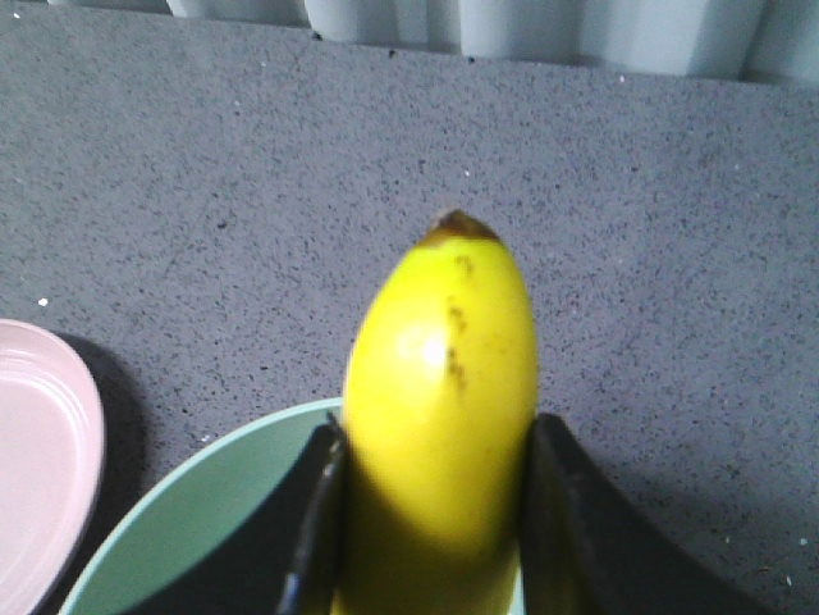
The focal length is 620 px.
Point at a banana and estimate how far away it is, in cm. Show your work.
Position in the image: (442, 368)
Opposite edges: (342, 410), (532, 418)
Apparent span = sqrt((532 - 342)^2 + (418 - 410)^2) = 190 px
Real span ≈ 3.0 cm
Distance = focal length * real span / apparent span = 620 * 3.0 / 190 = 9.8 cm
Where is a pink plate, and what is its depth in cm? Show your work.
Position in the image: (53, 432)
Opposite edges: (52, 335), (52, 587)
Apparent span = 587 - 335 = 252 px
Real span ≈ 13.1 cm
Distance = focal length * real span / apparent span = 620 * 13.1 / 252 = 32.2 cm
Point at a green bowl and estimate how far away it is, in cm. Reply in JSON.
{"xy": [202, 500], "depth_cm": 23.2}
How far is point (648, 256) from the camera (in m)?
0.359
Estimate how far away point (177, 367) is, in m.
0.356
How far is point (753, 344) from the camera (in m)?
0.324
